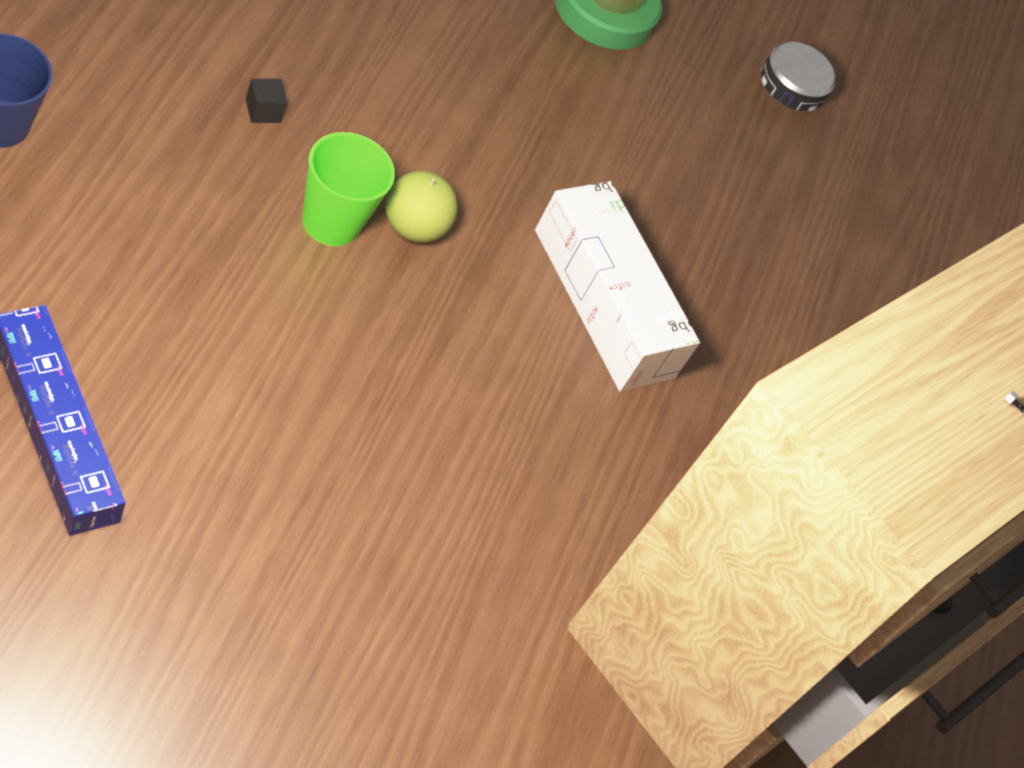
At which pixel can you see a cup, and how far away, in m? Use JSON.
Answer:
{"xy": [348, 177], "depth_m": 1.787}

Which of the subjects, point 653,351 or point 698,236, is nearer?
point 653,351

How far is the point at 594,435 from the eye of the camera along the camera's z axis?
175.7 cm

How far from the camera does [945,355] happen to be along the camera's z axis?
4.518 feet

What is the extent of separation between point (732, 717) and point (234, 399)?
538 mm

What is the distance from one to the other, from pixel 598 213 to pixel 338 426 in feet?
1.200

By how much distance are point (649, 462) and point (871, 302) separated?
0.380 meters

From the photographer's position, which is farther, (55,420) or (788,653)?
(55,420)

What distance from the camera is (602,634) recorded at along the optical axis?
5.208ft

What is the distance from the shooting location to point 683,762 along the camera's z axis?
5.159ft

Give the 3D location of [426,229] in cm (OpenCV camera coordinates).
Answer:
(-8.5, -15.4, 177.7)

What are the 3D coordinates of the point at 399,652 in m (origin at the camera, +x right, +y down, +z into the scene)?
(-0.099, 0.235, 1.561)

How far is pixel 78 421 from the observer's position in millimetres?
1542

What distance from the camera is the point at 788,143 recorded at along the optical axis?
6.805ft

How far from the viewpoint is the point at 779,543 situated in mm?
1352

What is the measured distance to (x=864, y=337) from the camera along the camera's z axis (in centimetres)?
136.0

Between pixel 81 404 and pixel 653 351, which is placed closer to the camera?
pixel 81 404

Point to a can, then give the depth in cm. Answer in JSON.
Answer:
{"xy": [798, 76], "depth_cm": 209.0}

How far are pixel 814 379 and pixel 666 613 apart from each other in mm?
282
